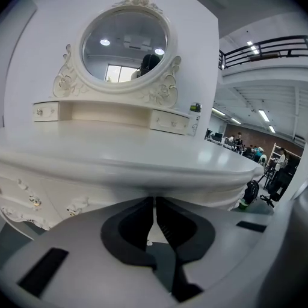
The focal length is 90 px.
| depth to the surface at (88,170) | 66 millimetres. |
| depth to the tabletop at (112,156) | 86 millimetres. |
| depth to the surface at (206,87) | 459 millimetres. |
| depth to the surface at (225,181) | 89 millimetres. |
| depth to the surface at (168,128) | 352 millimetres. |
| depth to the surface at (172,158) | 110 millimetres. |
